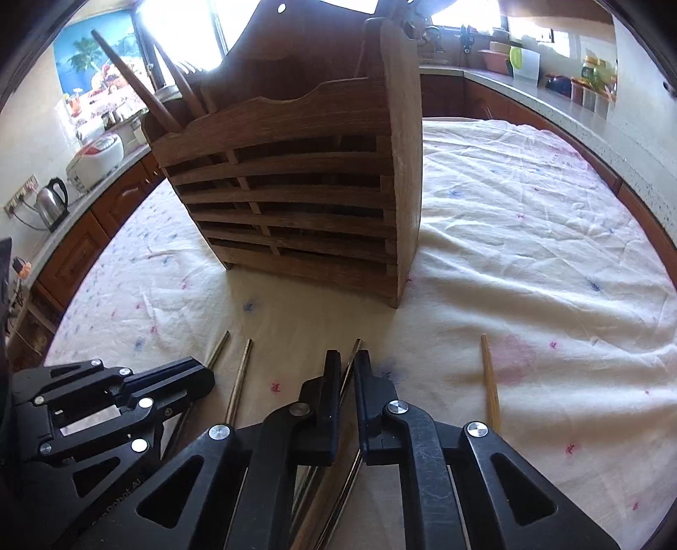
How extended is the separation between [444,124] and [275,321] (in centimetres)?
36.5

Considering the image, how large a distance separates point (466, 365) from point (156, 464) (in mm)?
146

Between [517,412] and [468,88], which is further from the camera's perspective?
[468,88]

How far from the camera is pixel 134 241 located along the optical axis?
0.28 meters

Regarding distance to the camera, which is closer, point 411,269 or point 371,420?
point 371,420

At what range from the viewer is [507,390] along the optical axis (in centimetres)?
10.3

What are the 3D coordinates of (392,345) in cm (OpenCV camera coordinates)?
(2.5, 2.8, 13.1)

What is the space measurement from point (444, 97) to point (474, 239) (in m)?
1.06

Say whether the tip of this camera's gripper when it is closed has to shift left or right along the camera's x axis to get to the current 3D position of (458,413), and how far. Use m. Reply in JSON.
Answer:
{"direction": "right", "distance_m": 0.052}

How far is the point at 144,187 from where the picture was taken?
2.876ft

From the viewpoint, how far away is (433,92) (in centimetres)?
81.4

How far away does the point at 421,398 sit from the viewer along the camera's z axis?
0.365ft

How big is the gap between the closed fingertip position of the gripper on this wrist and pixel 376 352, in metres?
0.02

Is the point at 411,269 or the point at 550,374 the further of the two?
the point at 411,269

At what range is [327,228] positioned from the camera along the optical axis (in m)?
0.12

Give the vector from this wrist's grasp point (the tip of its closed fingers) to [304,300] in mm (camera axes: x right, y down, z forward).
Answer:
(-25, -30, 30)

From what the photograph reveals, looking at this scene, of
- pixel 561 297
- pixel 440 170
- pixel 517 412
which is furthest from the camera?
pixel 440 170

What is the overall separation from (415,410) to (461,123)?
40.7 cm

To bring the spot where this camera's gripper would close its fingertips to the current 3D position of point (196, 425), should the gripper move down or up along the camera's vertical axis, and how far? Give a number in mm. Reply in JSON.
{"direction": "down", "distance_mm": 40}

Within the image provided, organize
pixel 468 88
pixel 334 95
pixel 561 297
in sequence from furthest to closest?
pixel 468 88 > pixel 561 297 > pixel 334 95

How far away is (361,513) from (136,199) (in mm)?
1309

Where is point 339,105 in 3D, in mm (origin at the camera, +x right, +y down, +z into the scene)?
(-1, -59, 68)

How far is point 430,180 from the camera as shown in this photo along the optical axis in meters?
0.22

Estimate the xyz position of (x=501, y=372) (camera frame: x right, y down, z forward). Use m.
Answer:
(0.079, 0.041, 0.109)

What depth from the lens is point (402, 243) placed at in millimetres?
118

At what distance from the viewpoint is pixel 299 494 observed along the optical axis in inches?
3.55

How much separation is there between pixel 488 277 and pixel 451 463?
0.381 ft
